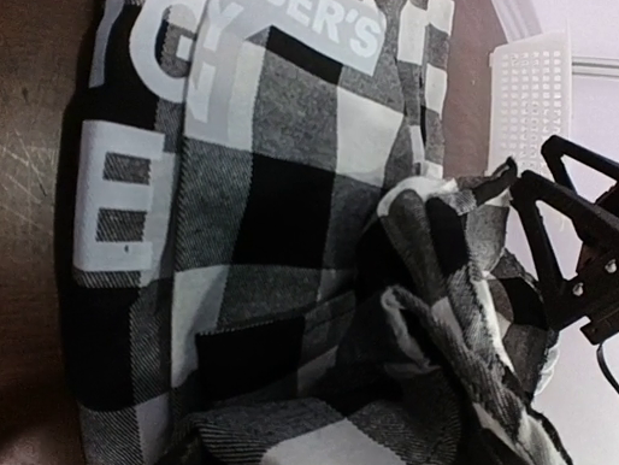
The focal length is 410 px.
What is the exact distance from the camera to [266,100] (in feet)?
0.407

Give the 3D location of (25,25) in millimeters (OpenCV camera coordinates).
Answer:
(-70, -50, 74)

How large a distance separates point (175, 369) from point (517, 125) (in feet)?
1.519

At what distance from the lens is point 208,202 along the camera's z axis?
0.112 m

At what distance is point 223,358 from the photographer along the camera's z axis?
4.84 inches

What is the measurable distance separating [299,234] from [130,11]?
8.9 cm

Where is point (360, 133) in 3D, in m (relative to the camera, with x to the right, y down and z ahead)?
(0.020, -0.040, 0.157)

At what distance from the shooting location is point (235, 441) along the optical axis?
0.078 meters

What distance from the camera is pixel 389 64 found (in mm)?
158

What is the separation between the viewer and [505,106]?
44.1cm

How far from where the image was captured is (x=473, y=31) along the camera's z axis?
15.03 inches

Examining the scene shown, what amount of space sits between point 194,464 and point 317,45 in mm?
137

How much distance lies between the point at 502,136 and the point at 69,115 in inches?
18.69

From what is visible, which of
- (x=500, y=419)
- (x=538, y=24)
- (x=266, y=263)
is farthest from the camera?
(x=538, y=24)

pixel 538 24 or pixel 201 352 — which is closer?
pixel 201 352

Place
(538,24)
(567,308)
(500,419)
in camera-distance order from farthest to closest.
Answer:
1. (538,24)
2. (567,308)
3. (500,419)

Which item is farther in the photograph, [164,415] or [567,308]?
[567,308]

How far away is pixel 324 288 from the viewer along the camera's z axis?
0.499 feet

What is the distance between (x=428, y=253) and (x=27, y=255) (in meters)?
0.110

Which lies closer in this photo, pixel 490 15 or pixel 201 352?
pixel 201 352

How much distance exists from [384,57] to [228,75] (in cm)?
7.5

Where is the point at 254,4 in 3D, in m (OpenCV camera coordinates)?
(-0.018, -0.071, 0.112)

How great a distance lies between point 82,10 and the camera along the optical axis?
0.280 ft
